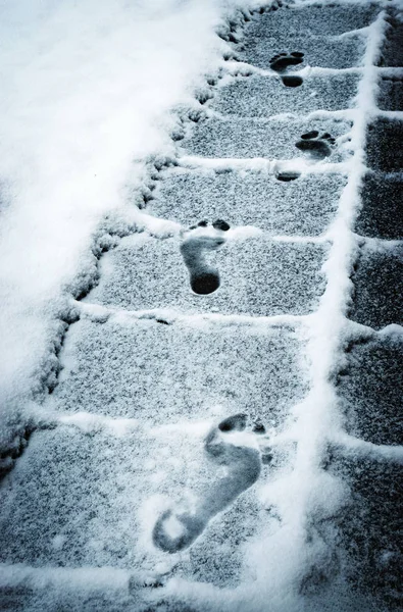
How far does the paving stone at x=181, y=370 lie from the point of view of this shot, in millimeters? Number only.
1313
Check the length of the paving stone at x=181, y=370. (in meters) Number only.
0.490
